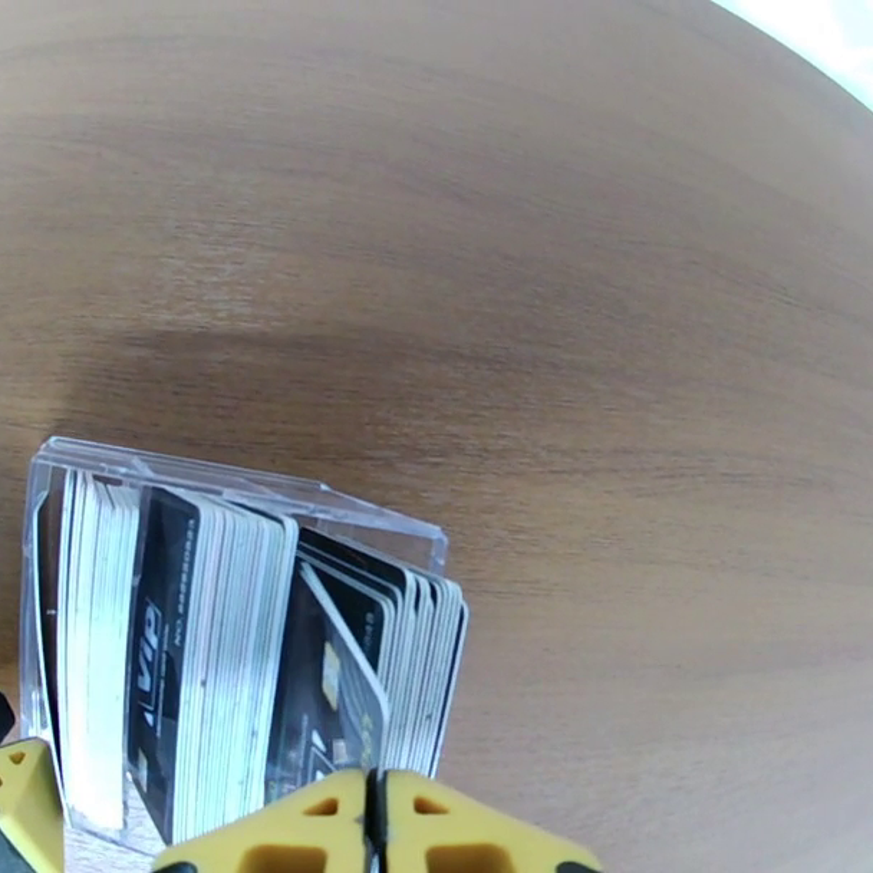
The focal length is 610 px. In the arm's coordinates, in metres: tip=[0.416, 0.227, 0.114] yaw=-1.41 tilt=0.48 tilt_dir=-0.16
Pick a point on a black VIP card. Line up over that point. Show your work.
Black VIP card: at (160, 625)
Going straight down, the gripper lands at: (390, 719)
Offset right in the image: about -0.048 m
Offset up in the image: about 0.016 m
Image right, in the arm's axes = (cos(yaw), sin(yaw)) = (cos(-1.41), sin(-1.41)) = (0.160, -0.987)
Image up, in the arm's axes = (-sin(yaw), cos(yaw)) = (0.987, 0.160)
Move = offset right * image right + offset up * image up = -0.048 * (0.160, -0.987) + 0.016 * (0.987, 0.160) = (0.008, 0.050) m
Target = tip + move = (0.416, 0.227) + (0.008, 0.050) = (0.424, 0.277) m
Distance to move = sqrt(0.008^2 + 0.050^2) = 0.051 m
Lined up already (within 0.02 m)? 0.051 >= 0.02, so no
